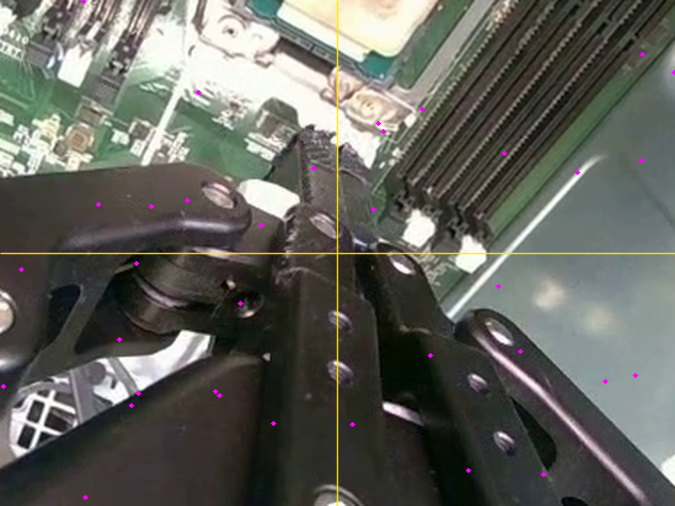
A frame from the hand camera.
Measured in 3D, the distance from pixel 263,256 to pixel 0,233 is 4.5 cm.
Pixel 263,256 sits 11.4 cm from the camera.
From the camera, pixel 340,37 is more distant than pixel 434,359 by 9.8 cm.
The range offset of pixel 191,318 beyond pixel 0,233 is 3.3 cm.
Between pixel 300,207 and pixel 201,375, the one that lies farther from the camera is pixel 300,207.
